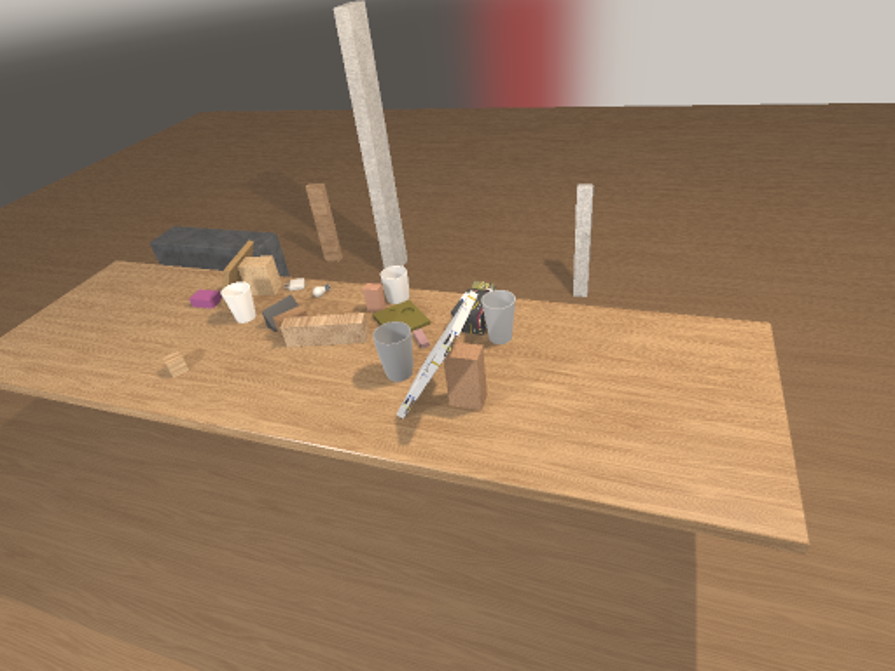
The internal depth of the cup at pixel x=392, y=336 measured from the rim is 11 cm.
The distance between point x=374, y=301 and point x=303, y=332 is 20 cm.
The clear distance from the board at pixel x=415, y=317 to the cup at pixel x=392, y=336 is 10 cm.
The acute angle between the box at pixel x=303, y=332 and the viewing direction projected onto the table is 83°.
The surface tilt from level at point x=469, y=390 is 90°.
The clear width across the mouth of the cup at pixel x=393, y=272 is 6 cm.
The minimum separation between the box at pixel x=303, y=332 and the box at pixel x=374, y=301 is 9 cm.
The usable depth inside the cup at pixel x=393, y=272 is 7 cm.
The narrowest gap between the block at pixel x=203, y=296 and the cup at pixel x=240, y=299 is 10 cm.
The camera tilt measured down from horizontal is 37°.
